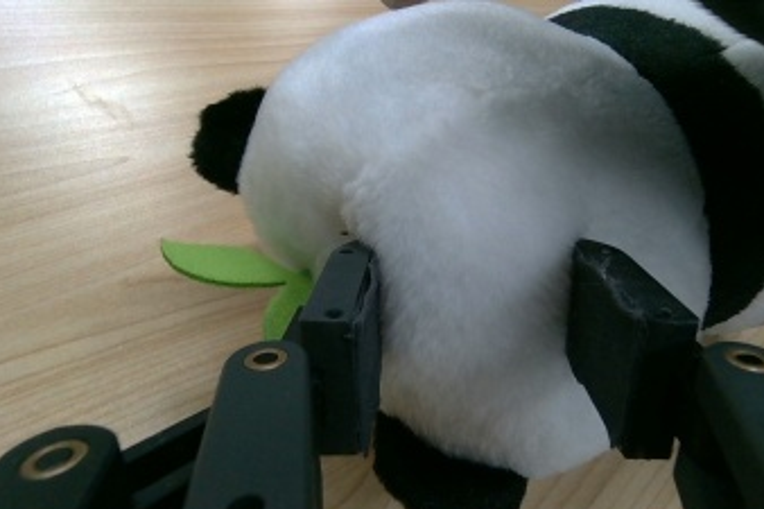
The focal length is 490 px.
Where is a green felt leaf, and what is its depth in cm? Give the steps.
Location: (220, 265)
Edge pixels: (168, 260), (292, 272)
Span in the image = √((292 - 168)² + (272 - 260)²) = 125 px
True span ≈ 3.6 cm
Depth = focal length · true span / span in the image = 490 · 3.6 / 125 = 14.1 cm
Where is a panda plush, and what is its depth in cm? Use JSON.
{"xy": [475, 134], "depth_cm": 9.6}
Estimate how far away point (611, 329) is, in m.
0.08
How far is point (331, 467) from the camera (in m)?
0.15
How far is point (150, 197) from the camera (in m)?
0.19
